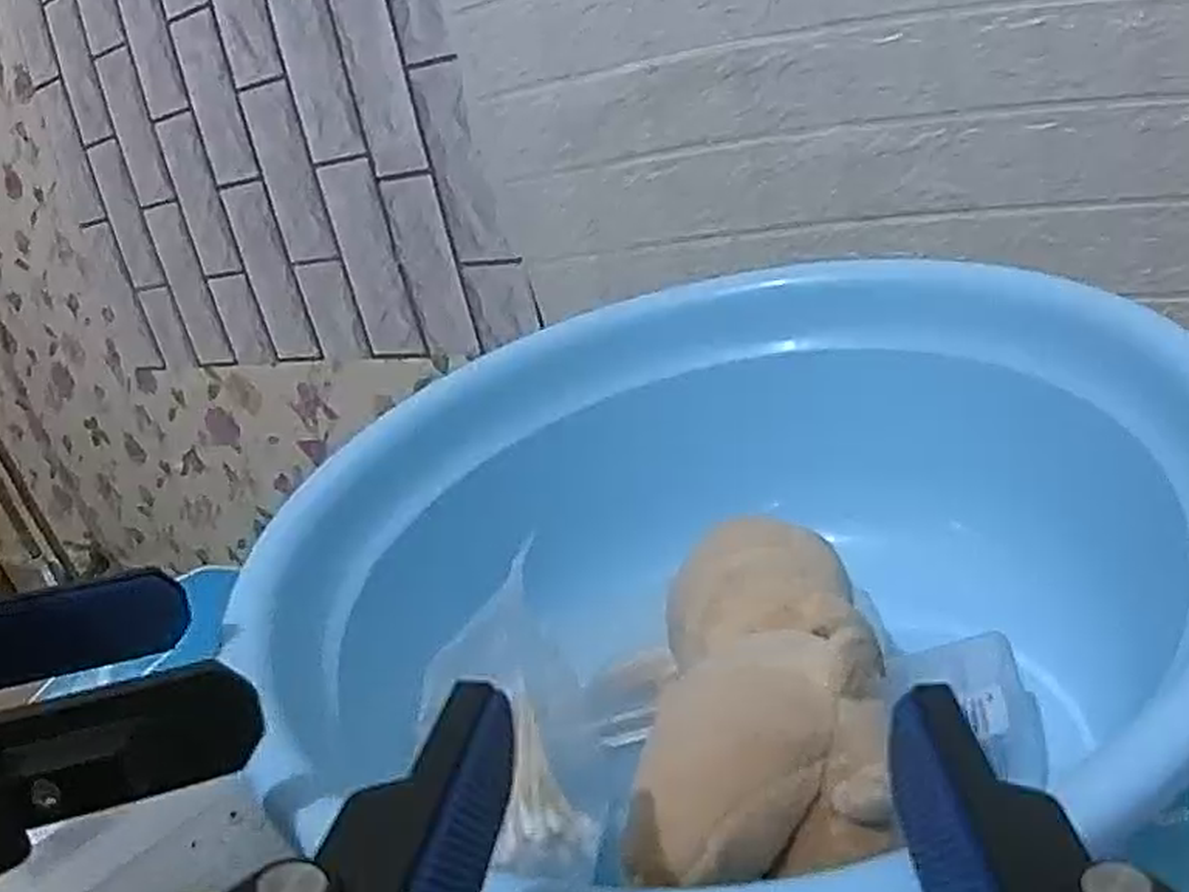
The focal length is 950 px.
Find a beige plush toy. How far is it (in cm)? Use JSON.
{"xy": [757, 776], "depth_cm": 14.6}
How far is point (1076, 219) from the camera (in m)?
0.65
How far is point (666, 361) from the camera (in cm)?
32.9
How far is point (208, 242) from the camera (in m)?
0.94
